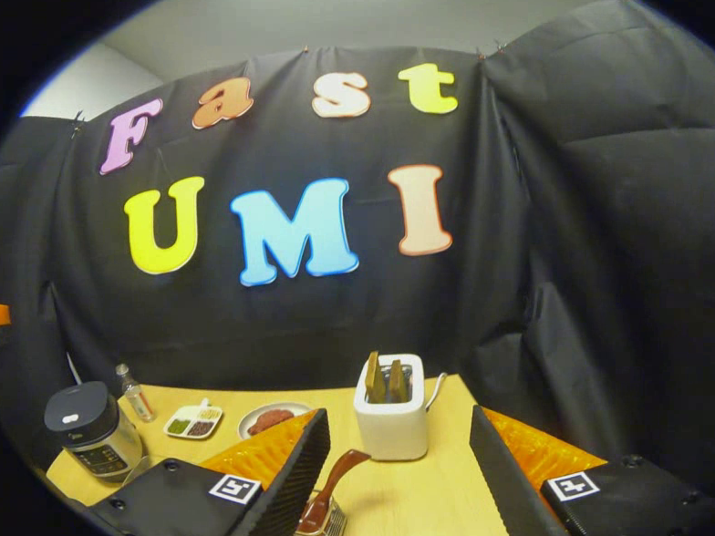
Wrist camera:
In camera coordinates, the wooden spoon near x=341, y=465 has a depth of 28.7 cm.
From the viewpoint of this photo, the white toaster near x=389, y=409 is 40.9 cm away.
How much farther point x=618, y=203 is than point x=520, y=435 from the camera: 35.0 cm.
From the viewpoint of this photo, point x=216, y=401 is 71.5 cm away.
